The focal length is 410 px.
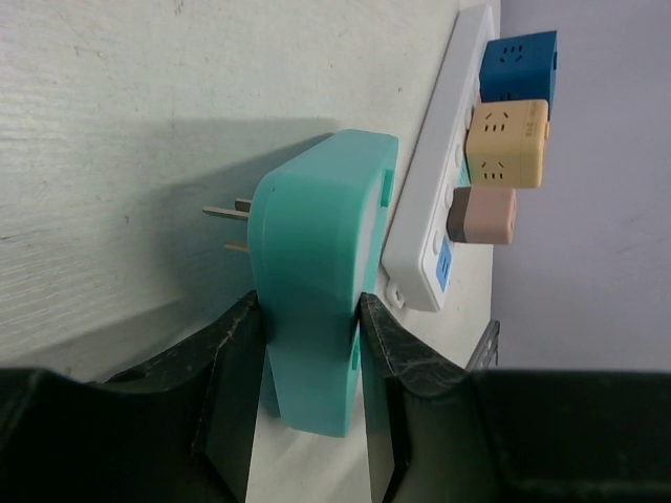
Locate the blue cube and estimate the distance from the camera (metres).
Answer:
(519,66), 0.363 metres

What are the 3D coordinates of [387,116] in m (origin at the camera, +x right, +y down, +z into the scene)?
(0.041, -0.095, 0.281)

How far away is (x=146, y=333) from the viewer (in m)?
0.133

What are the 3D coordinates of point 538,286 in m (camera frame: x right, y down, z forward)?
(0.369, 0.055, 0.717)

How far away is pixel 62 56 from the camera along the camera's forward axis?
0.105 metres

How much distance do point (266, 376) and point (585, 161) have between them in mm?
651

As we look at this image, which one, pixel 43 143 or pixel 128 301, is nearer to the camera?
pixel 43 143

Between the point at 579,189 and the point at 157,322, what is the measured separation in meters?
0.698

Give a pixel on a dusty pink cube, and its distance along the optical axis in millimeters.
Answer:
(482, 214), 311 millimeters

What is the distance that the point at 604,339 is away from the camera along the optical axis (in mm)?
687

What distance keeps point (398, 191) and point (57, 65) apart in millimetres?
240

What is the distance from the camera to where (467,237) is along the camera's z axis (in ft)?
1.046

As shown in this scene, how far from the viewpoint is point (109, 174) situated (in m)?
0.119

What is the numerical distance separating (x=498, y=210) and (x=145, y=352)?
264 mm

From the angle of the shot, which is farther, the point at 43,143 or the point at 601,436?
the point at 43,143

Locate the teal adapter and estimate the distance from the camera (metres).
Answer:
[315, 262], 0.112 metres

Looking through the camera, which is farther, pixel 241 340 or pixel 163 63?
pixel 163 63

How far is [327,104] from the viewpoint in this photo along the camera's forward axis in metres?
0.214

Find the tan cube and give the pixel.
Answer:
[509,143]

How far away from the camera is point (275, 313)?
0.131m

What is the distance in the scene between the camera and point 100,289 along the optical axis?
0.119m
